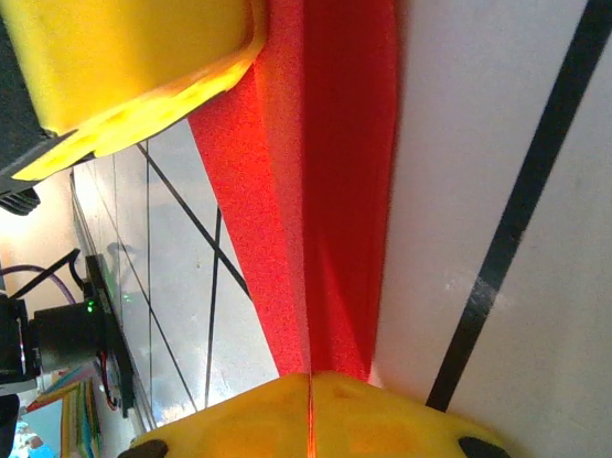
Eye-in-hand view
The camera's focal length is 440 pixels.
Between pixel (x=182, y=163) and pixel (x=404, y=132), the one lying at greater depth is pixel (x=182, y=163).
The camera sees pixel (x=55, y=293) at a depth of 732 mm.
In the comparison between pixel (x=309, y=177) and pixel (x=14, y=361), the closer to the camera is pixel (x=309, y=177).
The estimated depth of pixel (x=185, y=274) from the camera is 199 mm.
The distance between the lens and pixel (x=481, y=227) is 65 mm.
As the crow flies, pixel (x=404, y=132) to pixel (x=481, y=227) is 22 mm.
